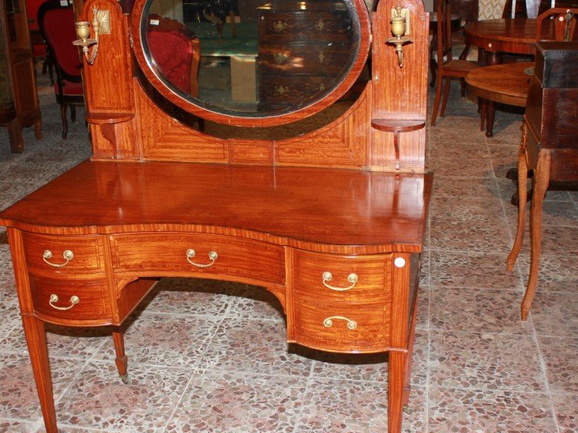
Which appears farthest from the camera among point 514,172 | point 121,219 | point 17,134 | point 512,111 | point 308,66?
point 512,111

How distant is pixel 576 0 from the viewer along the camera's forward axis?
9.19m

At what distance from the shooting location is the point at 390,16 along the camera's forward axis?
2.22 meters

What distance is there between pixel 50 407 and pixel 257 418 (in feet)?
2.27

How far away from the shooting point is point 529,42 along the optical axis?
5506 mm

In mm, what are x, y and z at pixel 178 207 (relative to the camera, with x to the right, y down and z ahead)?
(-314, -26, 2164)

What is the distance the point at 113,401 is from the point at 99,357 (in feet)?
1.12

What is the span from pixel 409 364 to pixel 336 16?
1189 mm

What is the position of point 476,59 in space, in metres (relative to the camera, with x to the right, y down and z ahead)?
(1.80, -1.51, 7.41)

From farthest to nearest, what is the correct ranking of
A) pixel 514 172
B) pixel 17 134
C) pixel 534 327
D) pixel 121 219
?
pixel 17 134, pixel 514 172, pixel 534 327, pixel 121 219

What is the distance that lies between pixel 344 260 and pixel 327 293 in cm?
11

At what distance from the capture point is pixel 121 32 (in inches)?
96.0

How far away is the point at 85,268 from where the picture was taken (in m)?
2.14

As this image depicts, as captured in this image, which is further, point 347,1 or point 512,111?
point 512,111

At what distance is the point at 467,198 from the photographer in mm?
4724

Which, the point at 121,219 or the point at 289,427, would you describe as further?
the point at 289,427

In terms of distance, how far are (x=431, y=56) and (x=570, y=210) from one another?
389 cm

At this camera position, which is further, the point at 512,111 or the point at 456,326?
the point at 512,111

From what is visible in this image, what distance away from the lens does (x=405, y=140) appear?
232 centimetres

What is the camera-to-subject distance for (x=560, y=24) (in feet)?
19.3

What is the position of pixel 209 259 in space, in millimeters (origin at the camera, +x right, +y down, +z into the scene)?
(-220, 121, 2112)

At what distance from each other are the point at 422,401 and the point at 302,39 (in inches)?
51.6

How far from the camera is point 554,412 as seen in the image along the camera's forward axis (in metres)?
2.60
